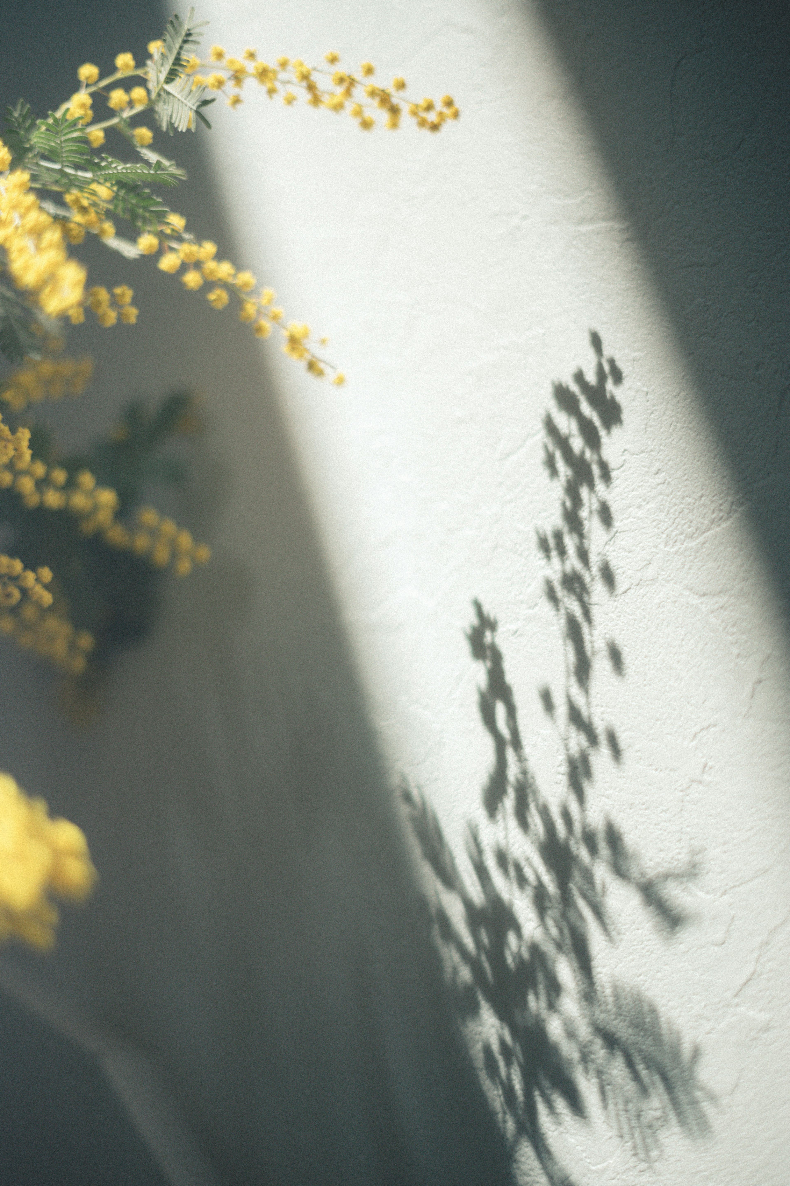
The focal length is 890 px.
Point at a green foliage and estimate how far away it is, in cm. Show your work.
Location: (173, 78)
Edge pixels: (171, 134), (178, 15)
Apparent span = √((178 − 171)² + (134 − 15)²) = 119 px
Actual span ≈ 3.6 cm
Distance = focal length × actual span / apparent span = 890 × 3.6 / 119 = 26.9 cm
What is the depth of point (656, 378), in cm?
36.6
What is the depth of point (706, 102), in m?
0.361
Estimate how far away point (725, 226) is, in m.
0.358
